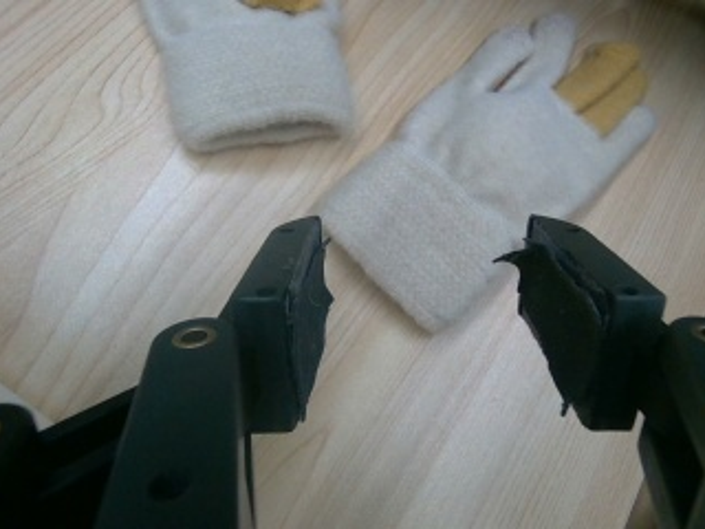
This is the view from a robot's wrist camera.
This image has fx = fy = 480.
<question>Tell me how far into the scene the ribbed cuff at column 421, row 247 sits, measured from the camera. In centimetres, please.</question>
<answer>The distance from the camera to the ribbed cuff at column 421, row 247 comes out to 19.2 centimeters.</answer>
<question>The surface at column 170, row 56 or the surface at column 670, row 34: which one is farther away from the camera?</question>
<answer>Between the surface at column 170, row 56 and the surface at column 670, row 34, the object deeper in the scene is the surface at column 670, row 34.</answer>
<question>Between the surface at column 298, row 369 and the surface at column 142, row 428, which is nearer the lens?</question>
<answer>Looking at the surface at column 142, row 428 and the surface at column 298, row 369, the camera sits closer to the surface at column 142, row 428.</answer>
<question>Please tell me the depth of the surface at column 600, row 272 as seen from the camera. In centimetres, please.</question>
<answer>The distance from the camera to the surface at column 600, row 272 is 8.1 centimeters.</answer>
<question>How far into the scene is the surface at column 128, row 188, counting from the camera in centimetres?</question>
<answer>As far as I can tell, the surface at column 128, row 188 is 20.0 centimeters from the camera.</answer>
